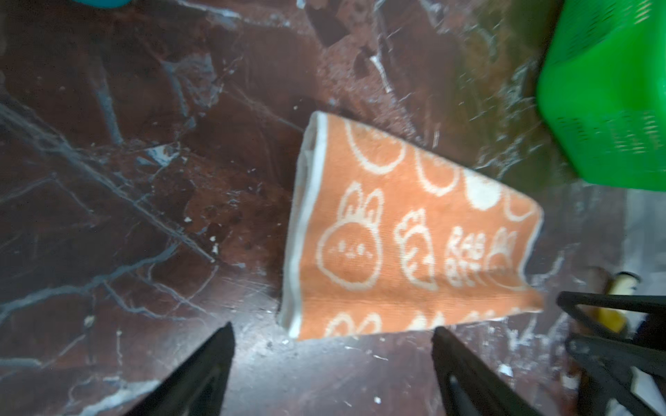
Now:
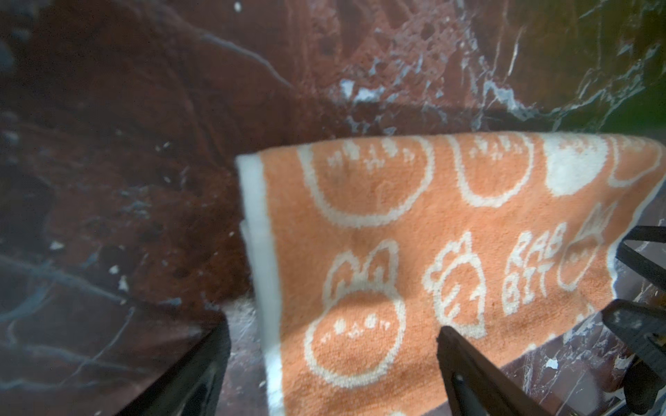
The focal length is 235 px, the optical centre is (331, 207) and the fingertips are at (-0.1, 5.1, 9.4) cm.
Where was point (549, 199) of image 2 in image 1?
[470, 207]
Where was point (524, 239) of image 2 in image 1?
[457, 233]
